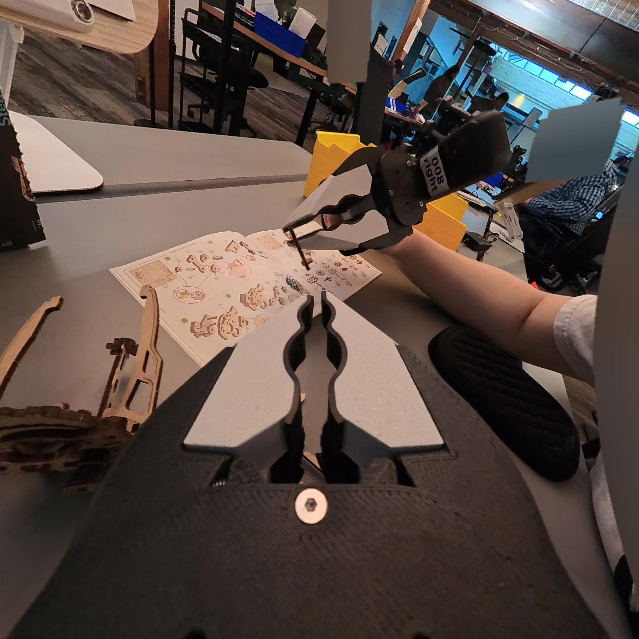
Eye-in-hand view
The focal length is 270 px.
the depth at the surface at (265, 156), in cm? 56.3 centimetres.
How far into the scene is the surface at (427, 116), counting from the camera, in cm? 436.7 centimetres.
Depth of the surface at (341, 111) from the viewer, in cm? 389.2 centimetres.
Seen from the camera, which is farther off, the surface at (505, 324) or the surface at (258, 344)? The surface at (505, 324).
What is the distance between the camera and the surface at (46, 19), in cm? 18.0 centimetres.
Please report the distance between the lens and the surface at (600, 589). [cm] 20.6 centimetres.
